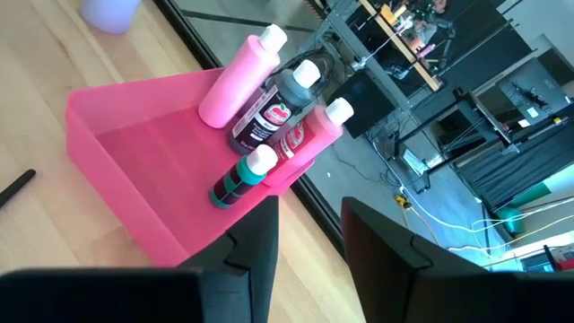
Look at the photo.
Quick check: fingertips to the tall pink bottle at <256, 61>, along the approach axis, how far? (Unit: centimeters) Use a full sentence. Measured along the approach axis, the fingertips are short of the tall pink bottle at <256, 61> by 27.3 cm.
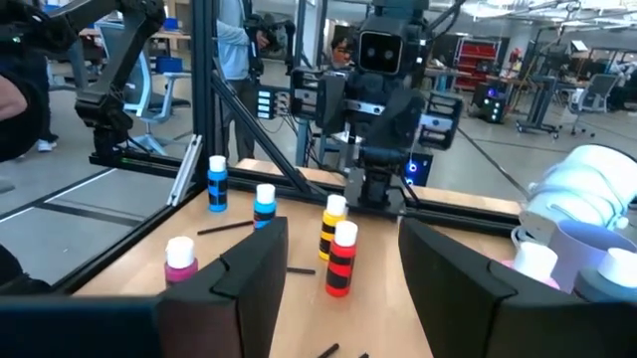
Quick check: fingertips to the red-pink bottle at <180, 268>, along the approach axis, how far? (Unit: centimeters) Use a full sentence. Measured along the approach axis, the fingertips are short of the red-pink bottle at <180, 268> by 18.1 cm.
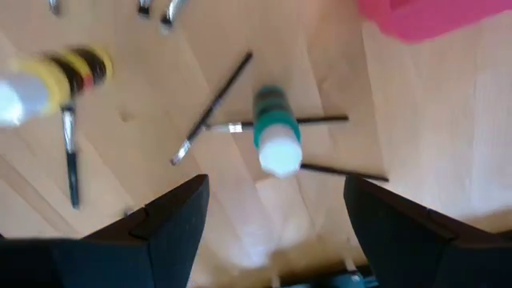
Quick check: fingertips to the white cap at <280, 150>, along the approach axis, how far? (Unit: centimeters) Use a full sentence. Measured along the approach axis, the fingertips are short of the white cap at <280, 150> by 5.3 cm.
